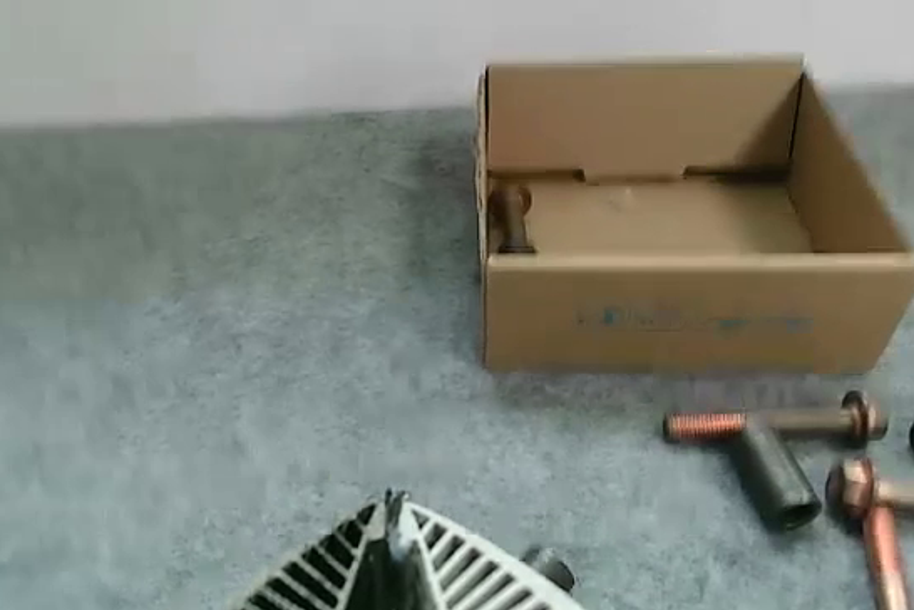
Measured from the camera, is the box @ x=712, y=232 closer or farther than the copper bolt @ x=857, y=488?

Farther.

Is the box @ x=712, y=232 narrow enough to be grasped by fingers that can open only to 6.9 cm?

Nope.

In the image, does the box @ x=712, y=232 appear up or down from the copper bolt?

Up.

